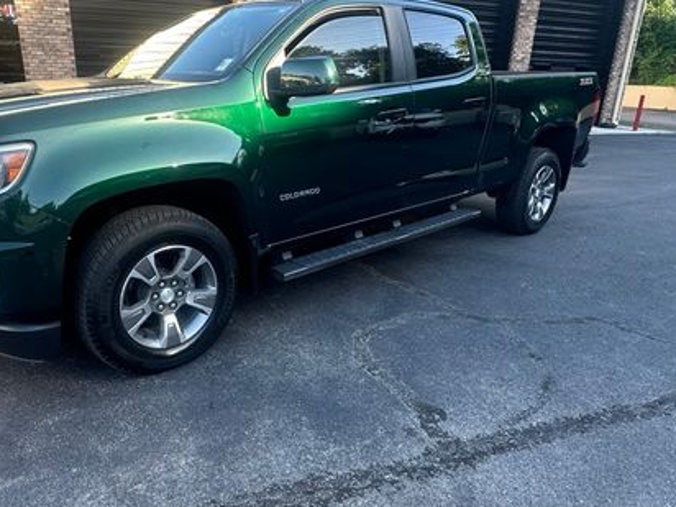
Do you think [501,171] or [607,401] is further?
[501,171]

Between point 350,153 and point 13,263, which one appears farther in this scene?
point 350,153

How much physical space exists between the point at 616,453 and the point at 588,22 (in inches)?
627

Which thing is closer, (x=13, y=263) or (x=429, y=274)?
(x=13, y=263)

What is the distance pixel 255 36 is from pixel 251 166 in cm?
83

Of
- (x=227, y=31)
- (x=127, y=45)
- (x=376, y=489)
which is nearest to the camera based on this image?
(x=376, y=489)

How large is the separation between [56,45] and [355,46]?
8.35 meters

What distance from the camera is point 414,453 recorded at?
2.50 meters

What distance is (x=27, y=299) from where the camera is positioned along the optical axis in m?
2.48

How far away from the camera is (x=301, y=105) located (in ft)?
10.7

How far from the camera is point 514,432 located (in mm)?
2701

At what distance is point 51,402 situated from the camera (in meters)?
2.69

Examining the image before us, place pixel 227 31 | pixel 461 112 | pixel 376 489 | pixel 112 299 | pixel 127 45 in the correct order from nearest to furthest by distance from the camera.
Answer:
pixel 376 489, pixel 112 299, pixel 227 31, pixel 461 112, pixel 127 45

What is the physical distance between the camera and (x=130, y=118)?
2.64 metres

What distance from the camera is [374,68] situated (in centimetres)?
379

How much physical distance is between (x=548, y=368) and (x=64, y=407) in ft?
8.63

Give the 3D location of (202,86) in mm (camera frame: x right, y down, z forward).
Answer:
(-722, -887, 2936)

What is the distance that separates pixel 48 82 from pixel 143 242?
1.54 meters

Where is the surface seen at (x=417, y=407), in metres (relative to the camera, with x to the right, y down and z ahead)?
(0.39, 0.78, 2.84)

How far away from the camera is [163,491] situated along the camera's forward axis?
2.18 m

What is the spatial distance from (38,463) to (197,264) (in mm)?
1223

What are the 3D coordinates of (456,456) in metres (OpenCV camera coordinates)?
(0.52, 0.90, 2.50)

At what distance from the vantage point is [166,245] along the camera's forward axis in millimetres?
2877
